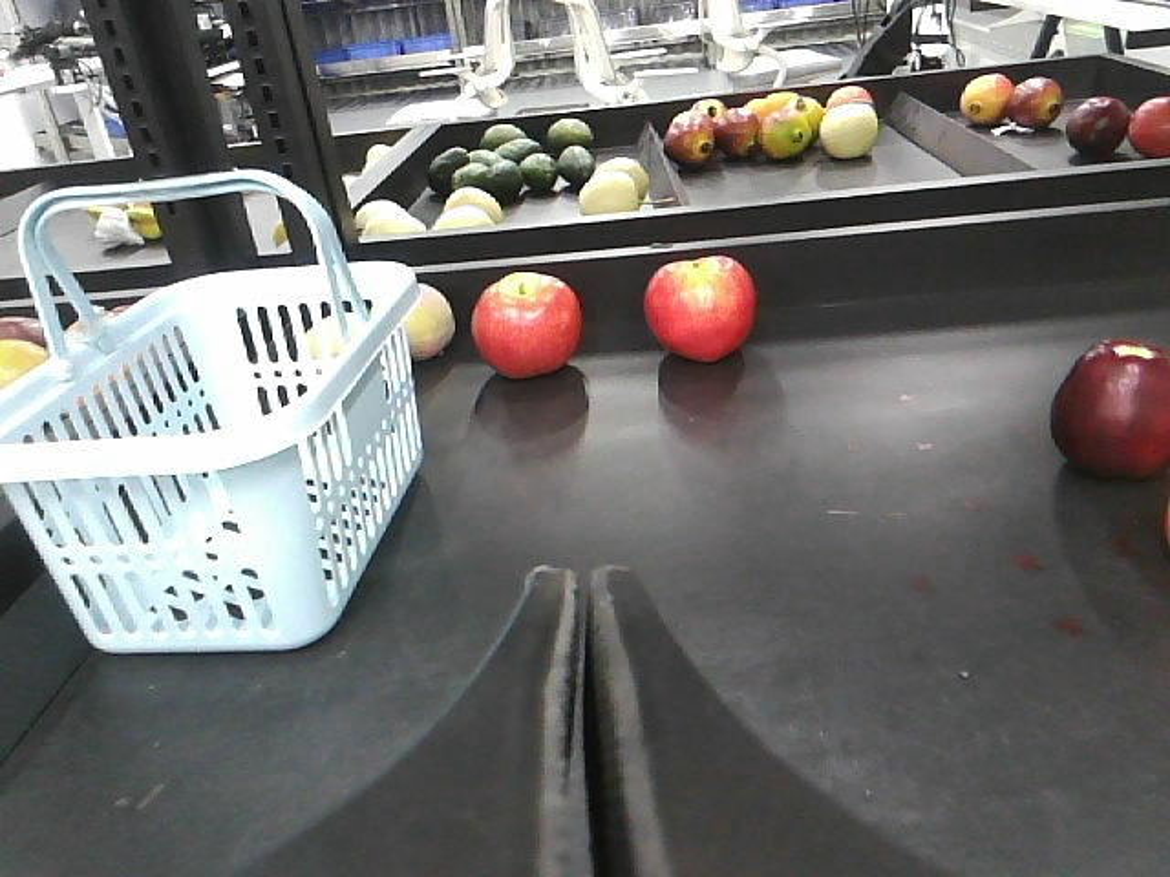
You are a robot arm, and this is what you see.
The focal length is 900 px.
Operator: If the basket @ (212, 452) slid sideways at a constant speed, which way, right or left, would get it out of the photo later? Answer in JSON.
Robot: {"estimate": "right"}
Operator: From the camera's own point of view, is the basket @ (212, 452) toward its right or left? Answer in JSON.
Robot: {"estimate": "left"}
